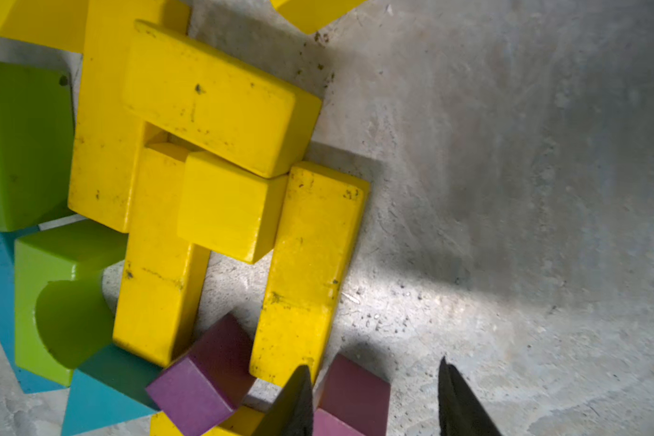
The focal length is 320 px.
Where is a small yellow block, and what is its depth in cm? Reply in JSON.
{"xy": [327, 196], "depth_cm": 12.1}
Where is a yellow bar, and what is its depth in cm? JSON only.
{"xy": [163, 274], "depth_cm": 13.5}
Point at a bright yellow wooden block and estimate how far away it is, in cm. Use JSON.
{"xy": [207, 97], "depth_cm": 10.6}
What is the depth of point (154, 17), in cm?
11.6
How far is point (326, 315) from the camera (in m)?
0.132
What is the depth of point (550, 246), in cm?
13.0
